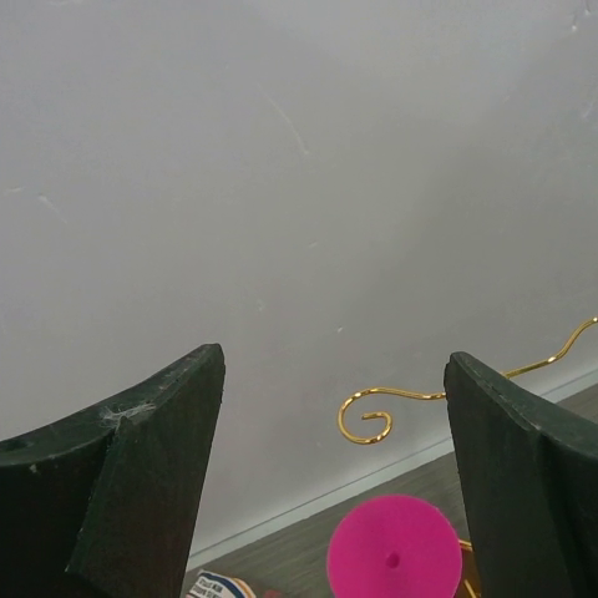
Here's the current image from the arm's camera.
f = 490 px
Does the gold curl at column 408, row 393 lie on the left-hand or right-hand side of the gripper?
=> right
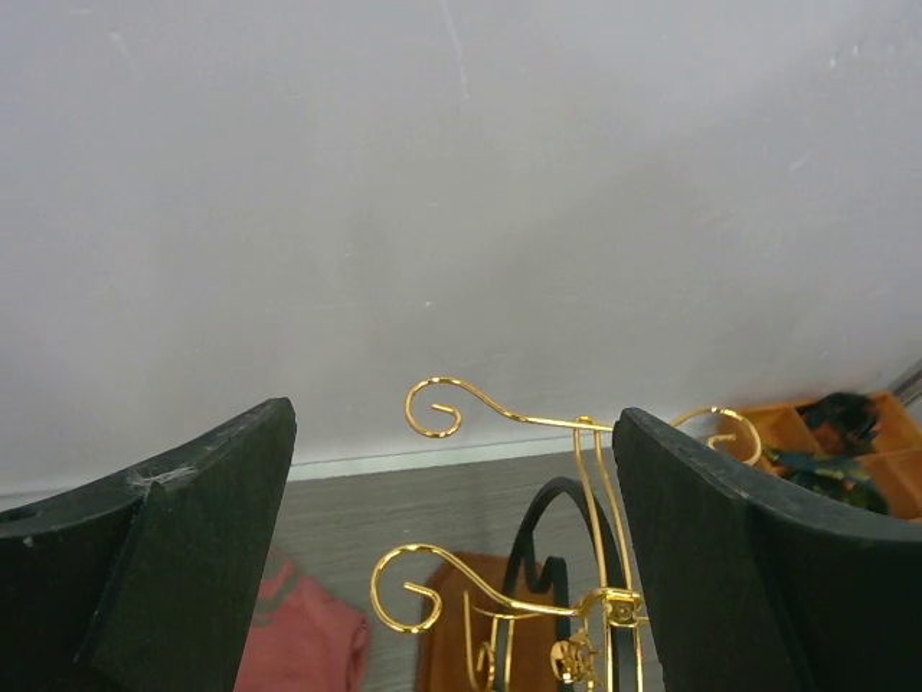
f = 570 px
Does the red cloth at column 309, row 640 lie on the left-hand or right-hand side of the gripper?
=> left
